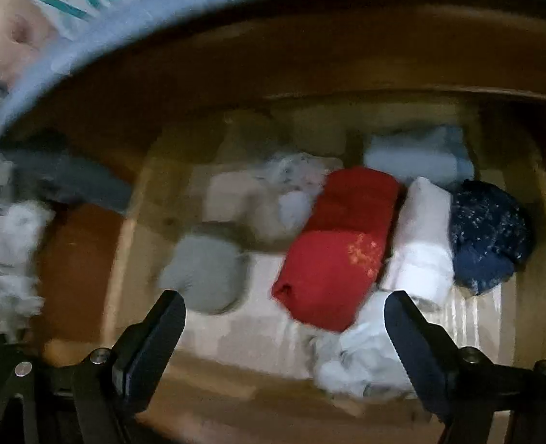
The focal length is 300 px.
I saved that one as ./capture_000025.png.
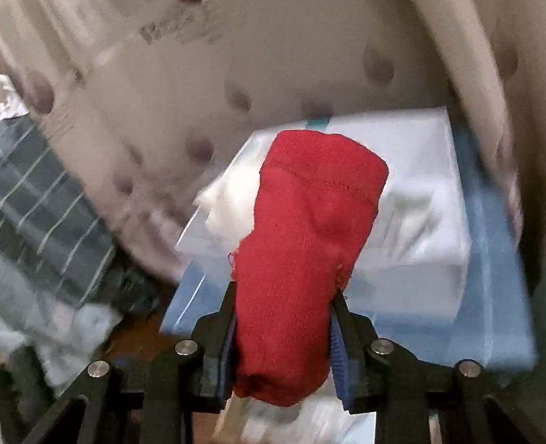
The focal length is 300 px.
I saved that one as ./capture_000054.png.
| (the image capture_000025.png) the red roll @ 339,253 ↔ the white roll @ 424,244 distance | 6 centimeters |
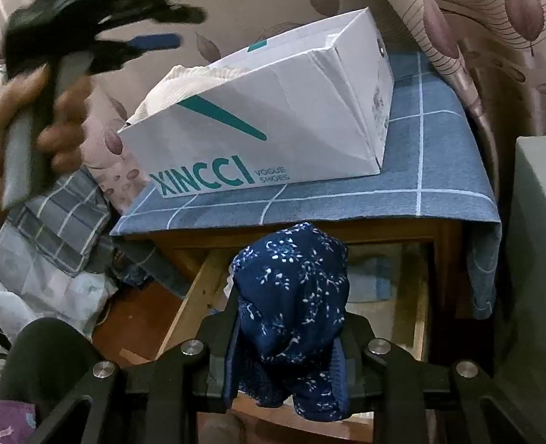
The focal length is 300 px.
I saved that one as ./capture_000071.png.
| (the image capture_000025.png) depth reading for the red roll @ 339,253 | 19 centimeters |
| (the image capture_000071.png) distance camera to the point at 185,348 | 8 centimeters |
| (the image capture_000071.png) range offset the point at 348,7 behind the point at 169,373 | 34 centimeters |
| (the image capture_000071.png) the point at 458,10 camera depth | 30 centimeters |
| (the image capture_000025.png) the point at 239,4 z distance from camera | 7 centimeters |
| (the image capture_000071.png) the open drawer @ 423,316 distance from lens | 28 centimeters |
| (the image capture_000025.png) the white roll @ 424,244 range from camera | 19 centimeters |
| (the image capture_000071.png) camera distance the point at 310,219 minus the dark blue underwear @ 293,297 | 14 centimeters |
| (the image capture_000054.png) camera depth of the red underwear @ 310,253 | 10 centimeters |
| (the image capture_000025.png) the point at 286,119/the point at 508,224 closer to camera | The point at 508,224 |
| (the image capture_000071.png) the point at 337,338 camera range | 9 centimeters |
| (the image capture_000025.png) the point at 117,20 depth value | 10 centimeters |
